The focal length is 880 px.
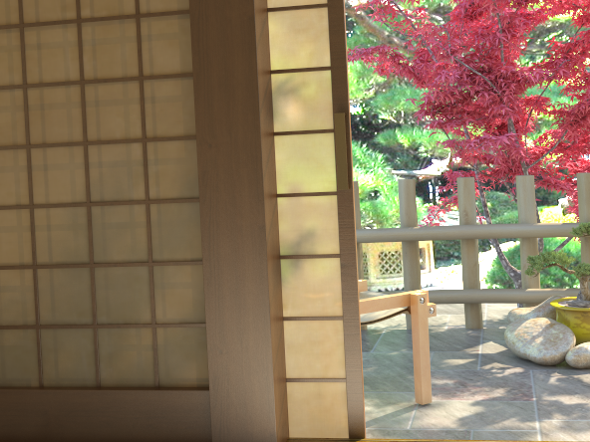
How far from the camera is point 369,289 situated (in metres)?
9.60

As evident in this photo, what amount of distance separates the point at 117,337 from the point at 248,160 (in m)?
0.94

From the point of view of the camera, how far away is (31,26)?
3.64 meters

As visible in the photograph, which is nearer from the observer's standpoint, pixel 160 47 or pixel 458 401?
pixel 160 47

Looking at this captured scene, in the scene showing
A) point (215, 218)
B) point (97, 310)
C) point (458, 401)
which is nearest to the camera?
point (215, 218)

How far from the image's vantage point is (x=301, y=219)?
11.7ft

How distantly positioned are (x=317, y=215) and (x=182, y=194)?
544 mm

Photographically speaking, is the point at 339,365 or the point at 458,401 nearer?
the point at 339,365

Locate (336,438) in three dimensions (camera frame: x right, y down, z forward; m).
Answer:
(0.17, 0.87, 3.59)

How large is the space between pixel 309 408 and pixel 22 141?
1611 millimetres

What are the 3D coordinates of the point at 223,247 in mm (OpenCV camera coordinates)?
(-274, 100, 3437)

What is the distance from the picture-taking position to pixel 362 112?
946 cm

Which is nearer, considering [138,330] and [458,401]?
[138,330]

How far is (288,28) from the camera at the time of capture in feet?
11.5

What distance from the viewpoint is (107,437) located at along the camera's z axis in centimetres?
367

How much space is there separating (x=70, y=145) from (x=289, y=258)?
1009mm

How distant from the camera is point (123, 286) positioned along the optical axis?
3648mm

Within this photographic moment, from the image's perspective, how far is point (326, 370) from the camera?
3596 mm

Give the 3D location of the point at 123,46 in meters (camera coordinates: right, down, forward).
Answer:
(-0.69, -0.71, 3.56)

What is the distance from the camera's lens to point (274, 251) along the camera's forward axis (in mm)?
3509

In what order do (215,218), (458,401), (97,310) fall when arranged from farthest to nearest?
1. (458,401)
2. (97,310)
3. (215,218)

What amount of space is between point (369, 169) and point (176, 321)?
611cm

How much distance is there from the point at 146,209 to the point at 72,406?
0.86 metres
